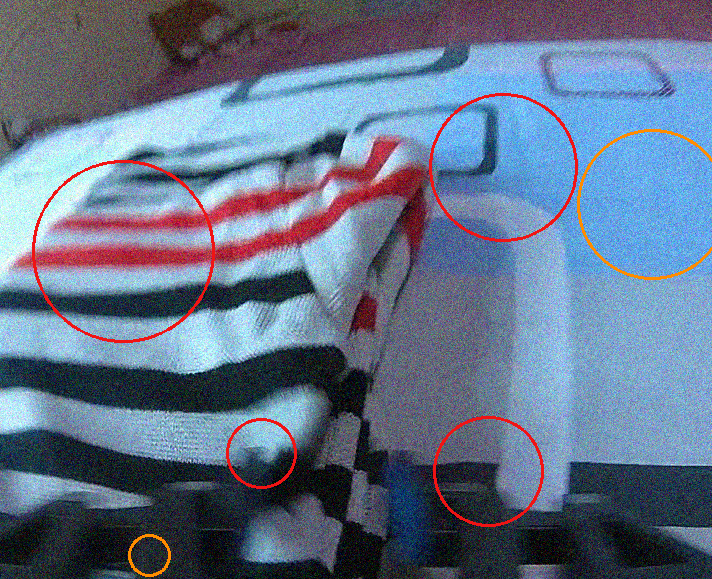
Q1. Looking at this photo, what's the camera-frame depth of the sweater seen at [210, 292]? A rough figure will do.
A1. Close to 18 centimetres.

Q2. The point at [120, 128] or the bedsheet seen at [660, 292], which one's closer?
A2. Should be the bedsheet seen at [660, 292].

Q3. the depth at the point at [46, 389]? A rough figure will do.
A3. I'd say 16 centimetres.

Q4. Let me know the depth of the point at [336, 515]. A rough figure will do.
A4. Its depth is about 12 centimetres.

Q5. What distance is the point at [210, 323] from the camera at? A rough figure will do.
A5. About 17 centimetres from the camera.

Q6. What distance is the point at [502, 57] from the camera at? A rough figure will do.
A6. 46 centimetres, roughly.

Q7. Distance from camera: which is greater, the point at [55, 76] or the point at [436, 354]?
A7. I'd go with the point at [55, 76].

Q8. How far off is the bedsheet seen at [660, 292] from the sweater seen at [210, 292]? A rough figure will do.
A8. Approximately 17 centimetres.

